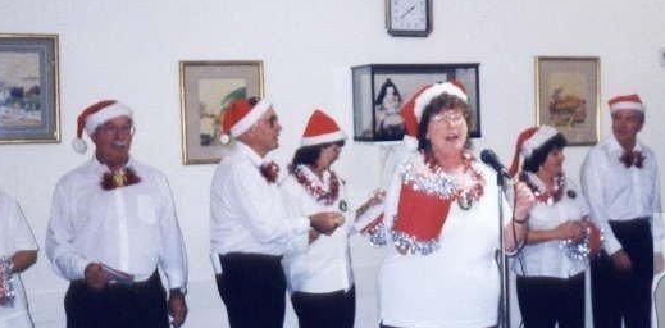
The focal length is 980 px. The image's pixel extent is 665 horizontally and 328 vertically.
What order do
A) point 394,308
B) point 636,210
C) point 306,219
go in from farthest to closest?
1. point 636,210
2. point 306,219
3. point 394,308

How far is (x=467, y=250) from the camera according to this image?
3050mm

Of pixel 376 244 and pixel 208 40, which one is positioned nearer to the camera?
pixel 376 244

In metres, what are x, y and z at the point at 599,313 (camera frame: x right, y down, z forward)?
(1.31, 0.74, 4.79)

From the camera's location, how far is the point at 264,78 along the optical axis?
504 centimetres

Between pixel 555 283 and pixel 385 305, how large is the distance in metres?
1.49

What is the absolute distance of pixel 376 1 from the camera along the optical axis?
5.22 meters

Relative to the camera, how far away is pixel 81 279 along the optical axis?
4.10 metres

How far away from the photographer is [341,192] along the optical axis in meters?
4.43

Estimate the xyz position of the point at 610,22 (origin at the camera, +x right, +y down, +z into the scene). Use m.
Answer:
(1.61, -0.82, 5.63)

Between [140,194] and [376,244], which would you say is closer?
[376,244]

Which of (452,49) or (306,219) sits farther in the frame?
(452,49)

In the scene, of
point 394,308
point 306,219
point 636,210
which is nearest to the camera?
point 394,308

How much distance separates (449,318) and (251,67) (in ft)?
7.62

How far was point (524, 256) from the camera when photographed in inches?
175

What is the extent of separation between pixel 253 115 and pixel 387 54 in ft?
3.88

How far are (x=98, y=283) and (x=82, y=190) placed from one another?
0.42 m

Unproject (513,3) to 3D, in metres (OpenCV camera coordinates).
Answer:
(1.01, -0.90, 5.45)

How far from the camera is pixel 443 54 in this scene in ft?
17.5

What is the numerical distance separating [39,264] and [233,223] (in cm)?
111

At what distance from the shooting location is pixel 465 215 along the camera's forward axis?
10.0 ft

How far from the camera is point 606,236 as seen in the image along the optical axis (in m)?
4.73

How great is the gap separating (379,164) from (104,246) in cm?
166
